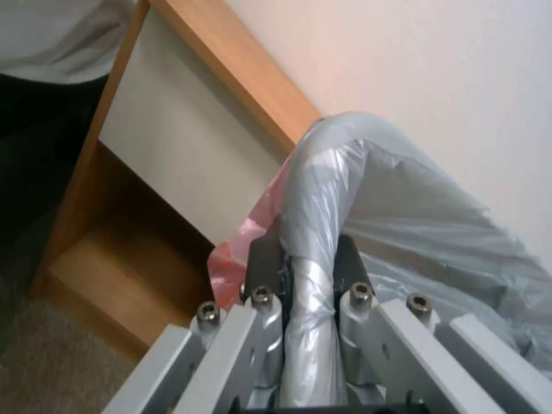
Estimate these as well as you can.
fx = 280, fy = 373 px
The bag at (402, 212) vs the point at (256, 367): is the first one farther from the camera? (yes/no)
yes
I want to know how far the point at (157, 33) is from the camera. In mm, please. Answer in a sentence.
Seen from the camera, the point at (157, 33) lies at a depth of 317 millimeters.
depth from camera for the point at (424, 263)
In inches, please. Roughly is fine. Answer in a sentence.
From the viewpoint of this photo, the point at (424, 263) is 7 inches away.
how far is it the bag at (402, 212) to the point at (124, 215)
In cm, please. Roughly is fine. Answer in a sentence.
The actual distance between the bag at (402, 212) and the point at (124, 215) is close to 60 centimeters.
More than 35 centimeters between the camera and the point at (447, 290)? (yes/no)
no
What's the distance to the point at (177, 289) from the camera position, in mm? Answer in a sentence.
The camera is separated from the point at (177, 289) by 612 millimeters.
